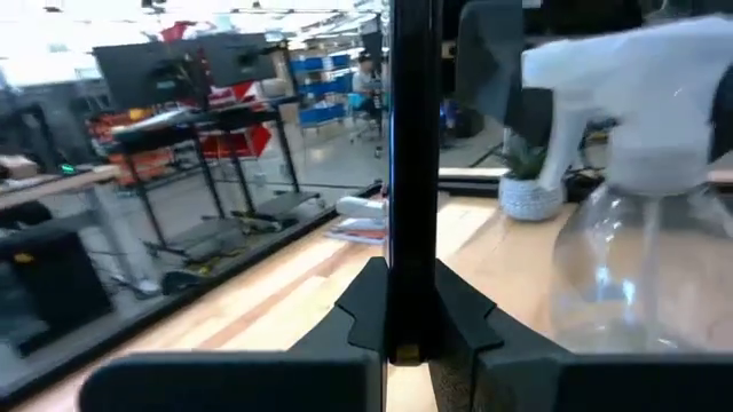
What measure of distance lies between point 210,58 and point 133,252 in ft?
5.316

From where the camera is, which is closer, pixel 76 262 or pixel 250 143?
pixel 76 262

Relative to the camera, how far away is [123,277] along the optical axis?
9.010 feet

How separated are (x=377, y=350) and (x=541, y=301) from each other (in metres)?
0.394

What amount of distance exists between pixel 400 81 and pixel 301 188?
4.256 metres

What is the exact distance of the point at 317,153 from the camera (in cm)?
525.5

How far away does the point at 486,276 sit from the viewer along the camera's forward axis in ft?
1.537

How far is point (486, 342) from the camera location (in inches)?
2.43

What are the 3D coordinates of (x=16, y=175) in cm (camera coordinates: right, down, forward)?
(-211.4, -20.7, 219.8)

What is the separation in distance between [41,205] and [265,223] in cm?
161.9

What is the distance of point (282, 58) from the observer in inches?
126.37

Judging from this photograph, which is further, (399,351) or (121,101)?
(121,101)

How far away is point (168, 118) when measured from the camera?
2.821m

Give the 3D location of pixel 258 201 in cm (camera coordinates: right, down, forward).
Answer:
(-118.2, -8.7, 393.2)

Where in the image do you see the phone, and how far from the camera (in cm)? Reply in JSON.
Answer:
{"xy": [414, 172], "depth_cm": 8.2}

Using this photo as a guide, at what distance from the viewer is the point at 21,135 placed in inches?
88.83

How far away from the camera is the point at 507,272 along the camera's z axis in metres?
0.466

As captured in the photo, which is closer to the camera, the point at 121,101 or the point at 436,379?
the point at 436,379
